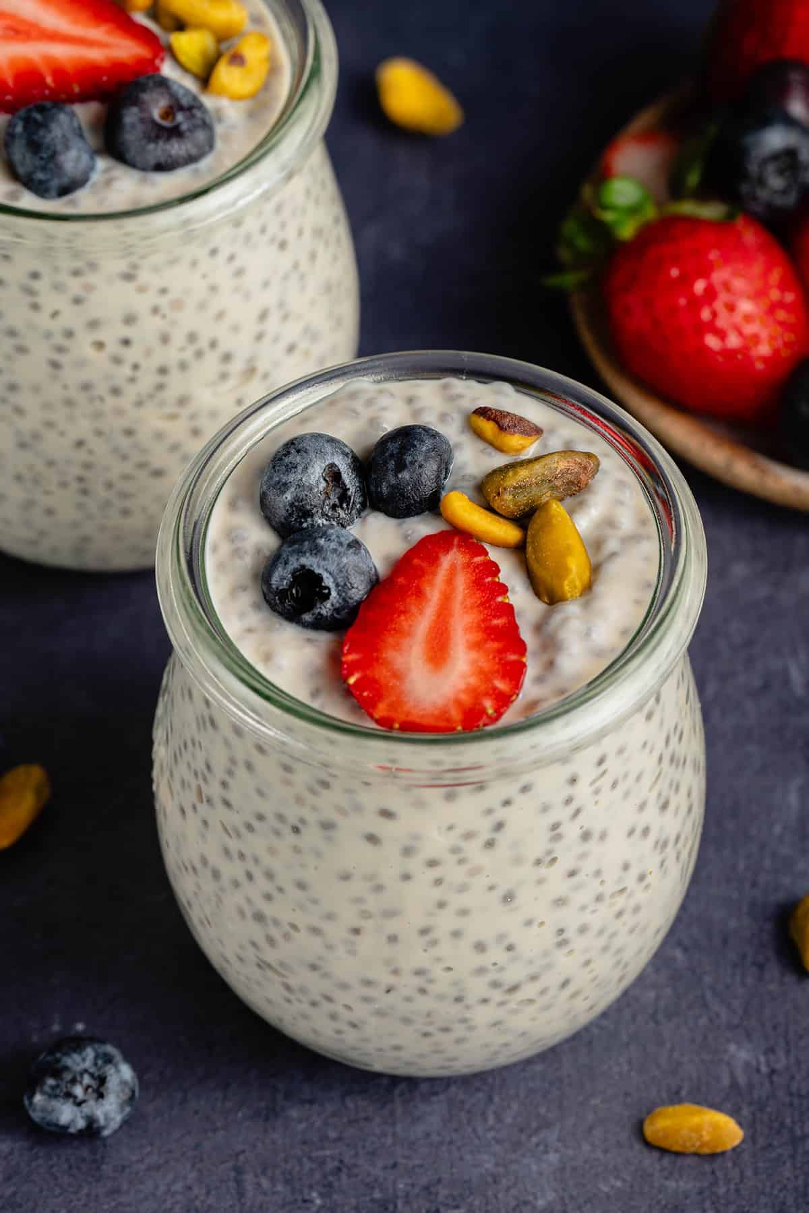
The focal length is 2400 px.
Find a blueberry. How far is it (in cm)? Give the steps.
Position in the image: (319, 578)
Edges: (265, 597), (373, 561)
Span in the image = sqrt((373 - 265)**2 + (597 - 561)**2) = 114 px
Physical span ~ 1.4 cm
Distance from the camera = focal length * physical span / span in the image = 2400 * 1.4 / 114 = 29.5 cm
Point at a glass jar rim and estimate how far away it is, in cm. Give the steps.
Position in the image: (409, 748)
Edges: (156, 579), (705, 574)
Span in the image = sqrt((705 - 156)**2 + (579 - 574)**2) = 549 px
Physical span ~ 7.0 cm
Distance from the camera = focal length * physical span / span in the image = 2400 * 7.0 / 549 = 30.6 cm
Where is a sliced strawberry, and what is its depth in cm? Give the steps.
Position in the image: (437, 642)
Edges: (410, 731), (466, 535)
Span in the image = sqrt((466 - 410)**2 + (731 - 535)**2) = 204 px
Physical span ~ 2.5 cm
Distance from the camera = focal length * physical span / span in the image = 2400 * 2.5 / 204 = 29.4 cm
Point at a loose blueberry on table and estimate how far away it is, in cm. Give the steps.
Position in the image: (80, 1087)
Edges: (25, 1091), (137, 1083)
Span in the image = sqrt((137 - 25)**2 + (1091 - 1083)**2) = 112 px
Physical span ~ 1.6 cm
Distance from the camera = focal length * physical span / span in the image = 2400 * 1.6 / 112 = 34.3 cm
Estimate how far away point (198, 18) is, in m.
0.375
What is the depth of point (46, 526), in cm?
39.6
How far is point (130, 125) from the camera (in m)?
0.356
